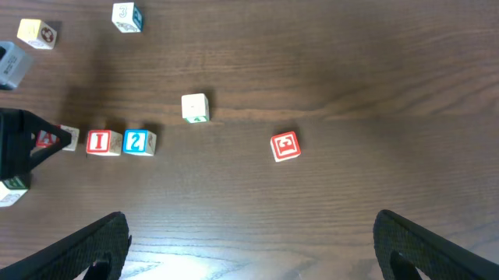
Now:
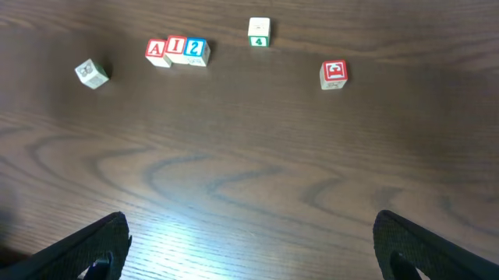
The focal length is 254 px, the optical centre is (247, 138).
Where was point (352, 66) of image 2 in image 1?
[303, 129]
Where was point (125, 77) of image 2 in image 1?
[50, 183]
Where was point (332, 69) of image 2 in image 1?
[282, 144]
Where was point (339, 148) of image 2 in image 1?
[306, 226]
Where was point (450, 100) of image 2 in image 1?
[407, 151]
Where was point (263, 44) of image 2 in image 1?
[203, 120]
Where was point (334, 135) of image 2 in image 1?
[297, 212]
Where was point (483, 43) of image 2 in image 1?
[426, 84]
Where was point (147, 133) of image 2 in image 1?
hidden
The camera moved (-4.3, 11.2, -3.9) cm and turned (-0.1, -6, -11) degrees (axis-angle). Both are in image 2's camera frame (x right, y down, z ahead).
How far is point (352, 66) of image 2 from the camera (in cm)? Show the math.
Same point in image 1: (303, 129)
Lens distortion: small
With the camera's turn undone = (303, 129) rotated by (0.1, 6, 11) degrees = (332, 142)
Shift in y = 142 - 66 = 76 px
Pixels from centre = 142 - 138 = 4 px
Depth = (focal length × move down - pixels from centre × move ahead) / shift = (254 × 11.2 - 4 × (-3.9)) / 76 = (2844.8 - (-15.6)) / 76 = 2860.4 / 76 = 37.6 cm
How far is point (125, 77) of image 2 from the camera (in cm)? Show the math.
Same point in image 1: (50, 183)
Lens distortion: small
With the camera's turn undone = (50, 183) rotated by (0.1, 6, 11) degrees = (85, 146)
Shift in y = 146 - 77 = 69 px
Pixels from centre = 146 - 138 = 8 px
Depth = (focal length × move down - pixels from centre × move ahead) / shift = (254 × 11.2 - 8 × (-3.9)) / 69 = (2844.8 - (-31.2)) / 69 = 2876 / 69 = 41.7 cm
